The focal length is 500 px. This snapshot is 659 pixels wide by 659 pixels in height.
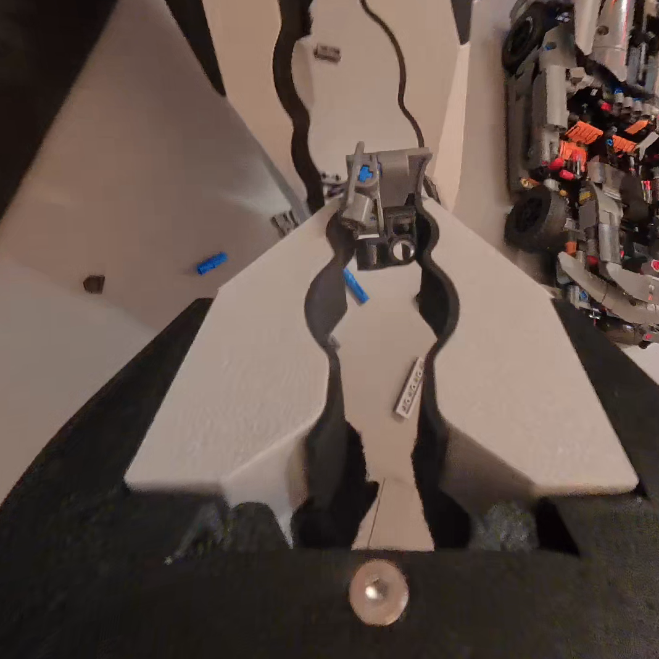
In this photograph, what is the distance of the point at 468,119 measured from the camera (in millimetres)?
328

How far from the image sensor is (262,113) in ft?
0.54

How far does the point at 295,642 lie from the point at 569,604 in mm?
26

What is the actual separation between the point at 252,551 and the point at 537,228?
0.27 metres

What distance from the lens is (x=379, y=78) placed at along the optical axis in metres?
0.31

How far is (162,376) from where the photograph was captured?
0.08 metres

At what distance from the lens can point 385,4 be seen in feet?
0.44

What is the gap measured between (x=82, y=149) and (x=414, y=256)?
0.648 ft

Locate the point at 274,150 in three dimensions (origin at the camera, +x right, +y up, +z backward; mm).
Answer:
(-19, 64, -171)

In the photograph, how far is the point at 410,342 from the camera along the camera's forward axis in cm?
27.5

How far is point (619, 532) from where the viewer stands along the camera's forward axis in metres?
0.06

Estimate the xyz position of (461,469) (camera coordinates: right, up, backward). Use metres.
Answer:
(0.019, -0.019, -0.073)

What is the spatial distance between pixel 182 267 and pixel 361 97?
16.1 centimetres

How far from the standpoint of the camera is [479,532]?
6.1cm

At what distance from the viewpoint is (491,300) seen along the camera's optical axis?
91mm

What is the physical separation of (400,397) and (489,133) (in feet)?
0.67

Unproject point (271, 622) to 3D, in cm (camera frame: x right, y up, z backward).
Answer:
(-0.5, -2.7, -5.3)
